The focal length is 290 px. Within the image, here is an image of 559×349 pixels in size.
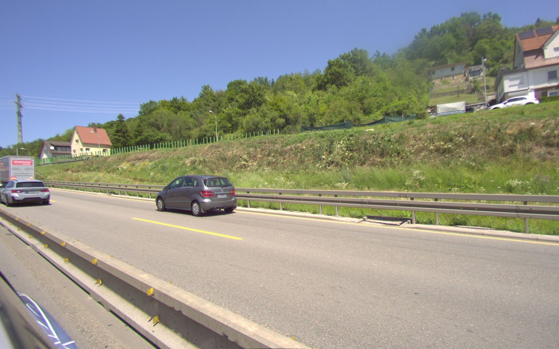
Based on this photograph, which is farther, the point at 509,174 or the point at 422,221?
the point at 509,174

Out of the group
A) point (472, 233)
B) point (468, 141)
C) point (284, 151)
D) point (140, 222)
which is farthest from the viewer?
point (284, 151)

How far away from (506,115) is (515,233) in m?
23.5

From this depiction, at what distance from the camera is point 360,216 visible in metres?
10.4

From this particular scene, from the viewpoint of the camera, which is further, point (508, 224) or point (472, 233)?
point (508, 224)

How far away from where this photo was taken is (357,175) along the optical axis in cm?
2141

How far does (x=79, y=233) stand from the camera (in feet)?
26.4

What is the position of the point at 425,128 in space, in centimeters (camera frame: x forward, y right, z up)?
(2531, 1313, 379)

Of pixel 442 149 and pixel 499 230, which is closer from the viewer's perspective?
pixel 499 230

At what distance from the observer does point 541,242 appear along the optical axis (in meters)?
6.13

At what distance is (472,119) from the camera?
24.8 meters

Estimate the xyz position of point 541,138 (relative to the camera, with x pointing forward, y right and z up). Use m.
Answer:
(19.70, 18.06, 2.32)

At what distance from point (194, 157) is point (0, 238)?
32.6 metres

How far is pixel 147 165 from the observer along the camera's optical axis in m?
41.5

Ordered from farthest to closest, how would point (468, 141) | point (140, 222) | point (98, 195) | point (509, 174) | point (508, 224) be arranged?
point (98, 195) → point (468, 141) → point (509, 174) → point (140, 222) → point (508, 224)

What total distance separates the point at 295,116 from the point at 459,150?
32.0m

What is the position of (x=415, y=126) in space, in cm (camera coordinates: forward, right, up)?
(2660, 1284, 418)

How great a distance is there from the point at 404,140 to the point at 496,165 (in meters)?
6.68

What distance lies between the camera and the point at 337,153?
26.0 meters

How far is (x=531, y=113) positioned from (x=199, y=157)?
3406 centimetres

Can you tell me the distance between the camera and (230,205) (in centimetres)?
1010

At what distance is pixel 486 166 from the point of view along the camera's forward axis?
19214 millimetres

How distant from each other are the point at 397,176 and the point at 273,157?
13785mm
